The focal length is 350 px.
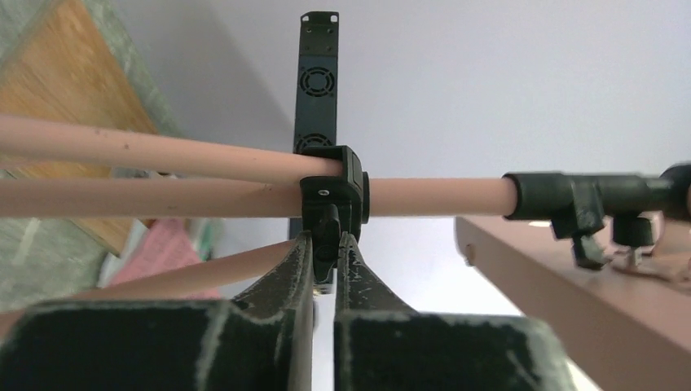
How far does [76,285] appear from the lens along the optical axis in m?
0.42

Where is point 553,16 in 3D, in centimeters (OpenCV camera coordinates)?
(30.0, -26.0, 49.9)

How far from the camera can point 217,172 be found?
13.5cm

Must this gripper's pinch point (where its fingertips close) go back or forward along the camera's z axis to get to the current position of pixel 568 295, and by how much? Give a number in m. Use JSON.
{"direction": "forward", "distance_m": 0.022}

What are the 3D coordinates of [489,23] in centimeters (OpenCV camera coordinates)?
(21.0, -25.4, 50.7)

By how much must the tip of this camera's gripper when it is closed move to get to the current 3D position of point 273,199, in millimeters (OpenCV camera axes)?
(-26, -17, 9)

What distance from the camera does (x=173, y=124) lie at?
0.70 meters

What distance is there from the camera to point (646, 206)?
6.69 inches

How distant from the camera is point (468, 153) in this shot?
786 mm

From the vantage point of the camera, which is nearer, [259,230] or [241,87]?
[241,87]

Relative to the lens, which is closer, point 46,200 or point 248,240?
point 46,200

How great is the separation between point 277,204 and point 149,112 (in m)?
0.56

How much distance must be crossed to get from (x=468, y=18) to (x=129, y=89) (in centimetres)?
50.4

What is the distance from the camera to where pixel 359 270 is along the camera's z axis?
0.10 metres

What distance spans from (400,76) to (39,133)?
0.54m

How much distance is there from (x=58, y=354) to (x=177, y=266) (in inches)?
26.59

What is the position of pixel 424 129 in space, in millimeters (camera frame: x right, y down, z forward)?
(160, -138, 708)

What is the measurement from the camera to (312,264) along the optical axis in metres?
0.10

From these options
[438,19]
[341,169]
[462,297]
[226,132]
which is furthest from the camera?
[462,297]

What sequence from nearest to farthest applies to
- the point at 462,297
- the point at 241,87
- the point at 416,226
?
1. the point at 241,87
2. the point at 462,297
3. the point at 416,226

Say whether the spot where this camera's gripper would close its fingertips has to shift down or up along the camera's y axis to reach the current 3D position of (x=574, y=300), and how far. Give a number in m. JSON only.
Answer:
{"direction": "down", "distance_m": 0.032}

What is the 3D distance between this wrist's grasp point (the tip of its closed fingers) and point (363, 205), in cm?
2.1

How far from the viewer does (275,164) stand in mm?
138

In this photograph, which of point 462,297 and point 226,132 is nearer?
point 226,132

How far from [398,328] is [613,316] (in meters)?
0.15

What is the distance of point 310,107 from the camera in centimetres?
36.7

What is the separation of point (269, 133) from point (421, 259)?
594 millimetres
